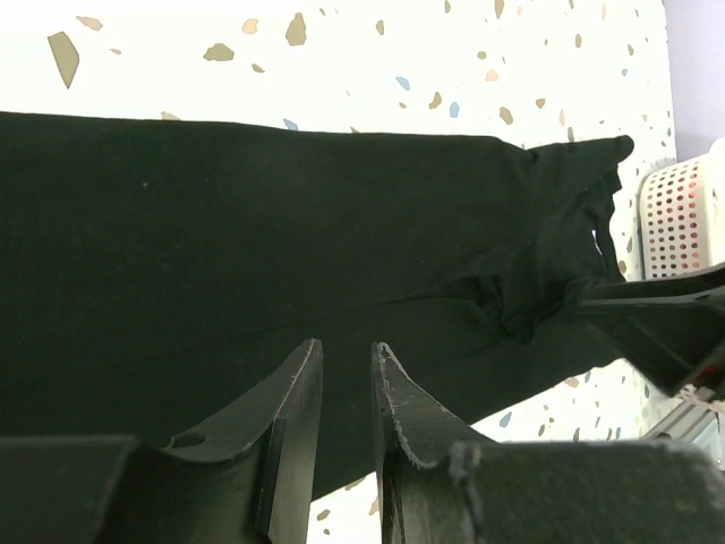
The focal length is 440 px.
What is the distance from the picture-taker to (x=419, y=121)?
13.72 inches

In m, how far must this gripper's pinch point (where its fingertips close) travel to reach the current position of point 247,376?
0.134

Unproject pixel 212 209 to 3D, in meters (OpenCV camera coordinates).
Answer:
(-0.089, -0.038, 0.249)

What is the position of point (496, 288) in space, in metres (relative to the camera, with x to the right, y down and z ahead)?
(0.109, 0.011, 0.380)

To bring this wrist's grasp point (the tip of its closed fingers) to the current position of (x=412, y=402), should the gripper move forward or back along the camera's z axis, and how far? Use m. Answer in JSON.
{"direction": "back", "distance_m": 0.058}

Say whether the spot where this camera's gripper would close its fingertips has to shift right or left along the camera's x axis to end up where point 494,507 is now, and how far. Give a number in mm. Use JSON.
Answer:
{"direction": "right", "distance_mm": 17}

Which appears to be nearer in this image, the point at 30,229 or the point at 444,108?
the point at 30,229

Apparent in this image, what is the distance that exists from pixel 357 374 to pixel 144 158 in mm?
187

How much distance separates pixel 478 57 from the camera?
1.285 feet

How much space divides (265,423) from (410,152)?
286 mm

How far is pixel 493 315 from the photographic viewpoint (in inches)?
14.98

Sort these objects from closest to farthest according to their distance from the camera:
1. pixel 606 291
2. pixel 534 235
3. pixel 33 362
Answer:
pixel 33 362 → pixel 606 291 → pixel 534 235

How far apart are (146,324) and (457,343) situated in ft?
0.767

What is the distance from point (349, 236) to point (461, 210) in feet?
0.363

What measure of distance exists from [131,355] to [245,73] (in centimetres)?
17.5

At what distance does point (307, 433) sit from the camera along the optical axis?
0.124 meters

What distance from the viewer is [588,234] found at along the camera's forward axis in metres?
0.474

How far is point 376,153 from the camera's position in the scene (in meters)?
0.317

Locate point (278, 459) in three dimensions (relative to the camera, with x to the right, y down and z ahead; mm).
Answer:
(-17, 34, 82)

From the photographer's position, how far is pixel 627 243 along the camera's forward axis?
0.553 metres

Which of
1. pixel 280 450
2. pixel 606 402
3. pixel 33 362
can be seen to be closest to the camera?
pixel 280 450

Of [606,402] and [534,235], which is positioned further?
[606,402]

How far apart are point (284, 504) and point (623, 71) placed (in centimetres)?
65.3

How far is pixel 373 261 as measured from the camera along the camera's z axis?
31.4 cm

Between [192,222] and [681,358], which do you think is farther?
[681,358]

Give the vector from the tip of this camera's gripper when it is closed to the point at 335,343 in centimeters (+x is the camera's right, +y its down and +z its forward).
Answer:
(-1.5, 2.1, 14.9)

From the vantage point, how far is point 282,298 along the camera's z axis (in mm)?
273
